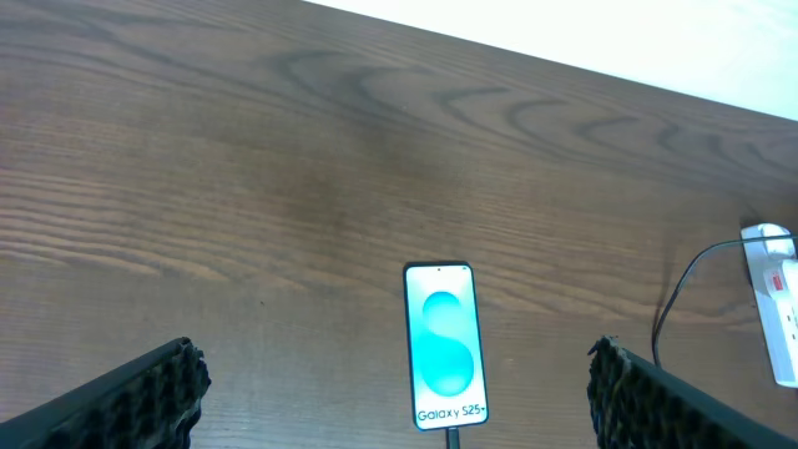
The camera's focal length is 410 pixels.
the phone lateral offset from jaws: right: 4.3 cm
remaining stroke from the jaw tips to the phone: 24.7 cm
